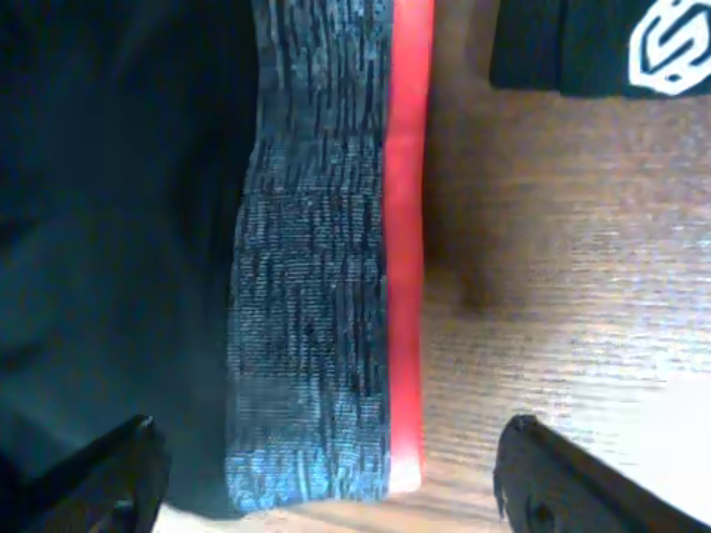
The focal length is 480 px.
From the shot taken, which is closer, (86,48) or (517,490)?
(517,490)

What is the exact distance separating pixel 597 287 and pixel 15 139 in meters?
0.194

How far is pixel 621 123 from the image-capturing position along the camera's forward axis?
111 mm

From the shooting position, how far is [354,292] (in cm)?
11.6

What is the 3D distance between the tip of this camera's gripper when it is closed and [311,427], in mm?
24

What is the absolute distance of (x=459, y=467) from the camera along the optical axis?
0.135 meters

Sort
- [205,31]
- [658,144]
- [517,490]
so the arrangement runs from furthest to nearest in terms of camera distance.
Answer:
[205,31]
[658,144]
[517,490]

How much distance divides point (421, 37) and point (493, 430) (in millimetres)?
102

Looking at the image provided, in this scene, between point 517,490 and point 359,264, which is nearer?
point 517,490

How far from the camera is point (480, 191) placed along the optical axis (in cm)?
12.3

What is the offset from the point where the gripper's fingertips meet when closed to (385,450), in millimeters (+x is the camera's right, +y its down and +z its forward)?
(12, 9, 20)

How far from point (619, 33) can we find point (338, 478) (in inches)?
4.53

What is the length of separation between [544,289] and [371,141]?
2.21 inches

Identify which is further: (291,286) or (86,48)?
(86,48)

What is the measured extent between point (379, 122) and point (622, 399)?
8.9 centimetres

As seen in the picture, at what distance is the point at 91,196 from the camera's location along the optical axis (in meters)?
0.159

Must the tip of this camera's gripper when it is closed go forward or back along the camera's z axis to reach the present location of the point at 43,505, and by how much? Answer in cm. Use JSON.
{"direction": "back", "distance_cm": 3.7}

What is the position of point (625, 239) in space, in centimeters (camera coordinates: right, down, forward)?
(6.3, -0.6, 11.5)

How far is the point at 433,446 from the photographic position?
137 millimetres

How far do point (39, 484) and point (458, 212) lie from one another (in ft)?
0.338

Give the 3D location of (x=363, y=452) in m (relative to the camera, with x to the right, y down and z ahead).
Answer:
(0.002, 0.045, 0.116)

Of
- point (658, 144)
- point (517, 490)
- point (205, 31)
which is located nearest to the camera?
point (517, 490)

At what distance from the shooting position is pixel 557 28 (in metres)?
0.105

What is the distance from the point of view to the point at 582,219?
0.117 m

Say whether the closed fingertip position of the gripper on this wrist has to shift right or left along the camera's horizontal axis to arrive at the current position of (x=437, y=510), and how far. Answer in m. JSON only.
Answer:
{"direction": "right", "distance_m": 0.029}

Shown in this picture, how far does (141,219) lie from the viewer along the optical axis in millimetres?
153

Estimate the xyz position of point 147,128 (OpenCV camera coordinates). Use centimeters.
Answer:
(-6.5, -4.3, 14.6)
